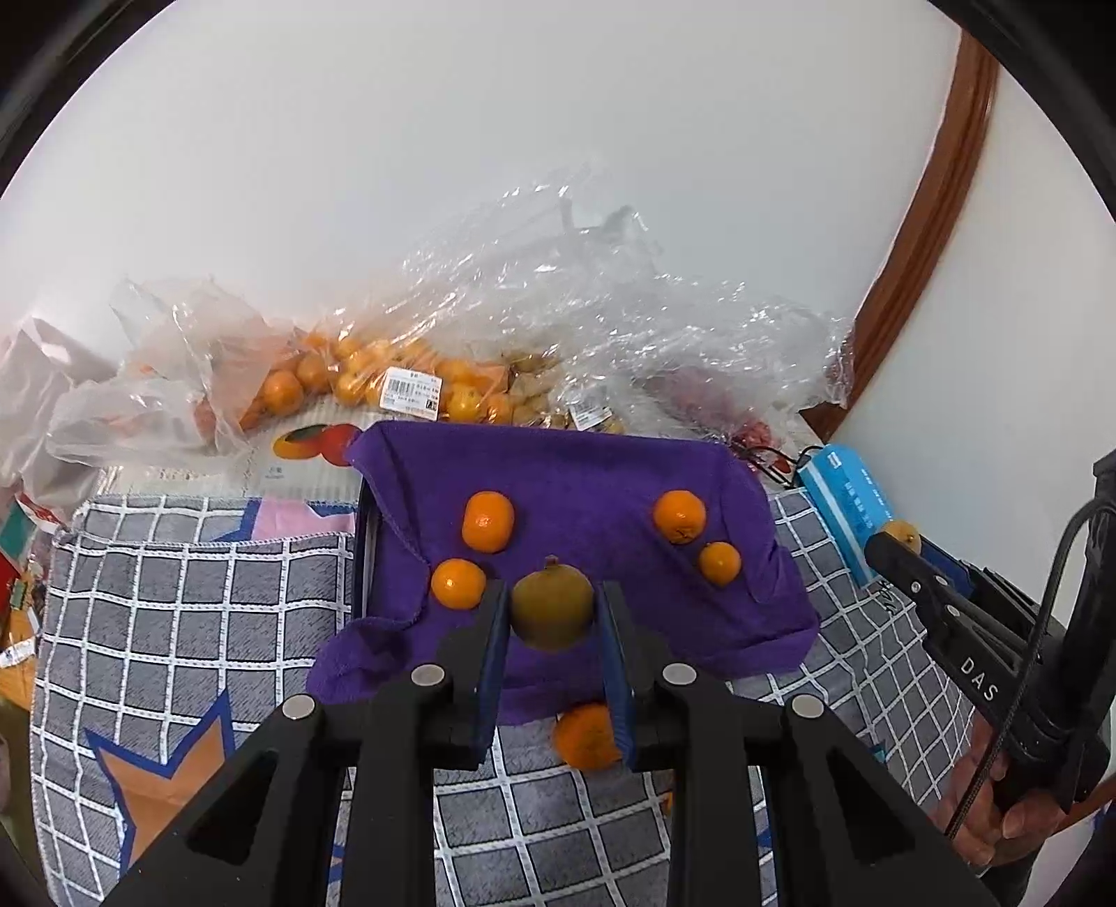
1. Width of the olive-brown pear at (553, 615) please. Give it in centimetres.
2.5 centimetres
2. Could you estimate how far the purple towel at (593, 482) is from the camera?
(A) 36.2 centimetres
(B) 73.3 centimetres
A
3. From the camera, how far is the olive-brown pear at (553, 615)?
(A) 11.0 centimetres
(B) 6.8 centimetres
A
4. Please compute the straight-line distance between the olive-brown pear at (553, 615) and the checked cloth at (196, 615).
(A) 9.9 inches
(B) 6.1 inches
A
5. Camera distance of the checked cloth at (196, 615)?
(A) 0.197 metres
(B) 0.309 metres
A
